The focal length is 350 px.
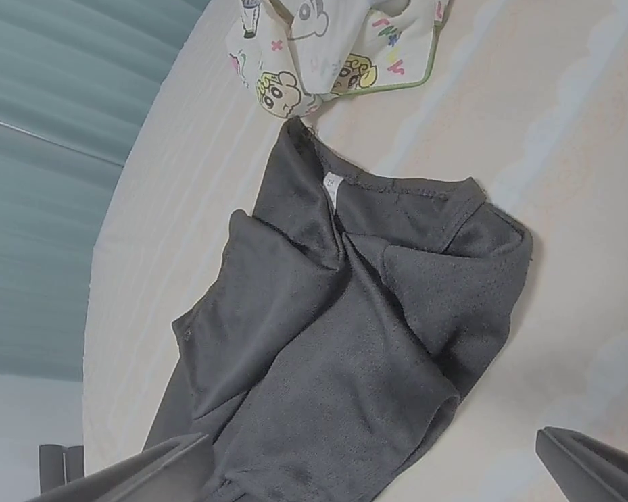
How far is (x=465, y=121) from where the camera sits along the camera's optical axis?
157mm

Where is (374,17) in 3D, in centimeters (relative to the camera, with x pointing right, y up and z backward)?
(3.2, 13.9, -18.4)

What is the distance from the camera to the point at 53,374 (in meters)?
2.093

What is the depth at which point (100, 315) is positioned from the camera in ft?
2.843

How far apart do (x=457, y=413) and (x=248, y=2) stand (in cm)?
27.3

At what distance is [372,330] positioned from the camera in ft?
0.488

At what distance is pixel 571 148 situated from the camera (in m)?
0.112

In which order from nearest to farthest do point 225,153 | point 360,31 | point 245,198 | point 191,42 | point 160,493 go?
point 160,493, point 360,31, point 245,198, point 225,153, point 191,42

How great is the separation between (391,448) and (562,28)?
20.5cm

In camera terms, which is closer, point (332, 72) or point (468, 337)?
point (468, 337)

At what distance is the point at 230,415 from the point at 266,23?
0.851 ft

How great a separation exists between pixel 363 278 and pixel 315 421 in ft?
0.239

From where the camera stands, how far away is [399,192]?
173 mm

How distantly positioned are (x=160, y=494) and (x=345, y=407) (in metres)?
0.095

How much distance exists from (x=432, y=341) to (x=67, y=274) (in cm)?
218.6

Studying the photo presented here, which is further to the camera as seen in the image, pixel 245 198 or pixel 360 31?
pixel 245 198

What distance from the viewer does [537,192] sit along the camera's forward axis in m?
0.120

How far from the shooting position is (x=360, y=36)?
0.640ft

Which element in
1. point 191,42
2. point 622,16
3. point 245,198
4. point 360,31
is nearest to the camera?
point 622,16

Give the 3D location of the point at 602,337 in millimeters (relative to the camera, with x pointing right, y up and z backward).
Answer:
(95, -28, -90)

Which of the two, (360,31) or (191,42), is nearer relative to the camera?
(360,31)

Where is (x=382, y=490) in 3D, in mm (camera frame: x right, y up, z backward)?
(28, -109, -137)

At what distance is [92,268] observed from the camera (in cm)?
132.9
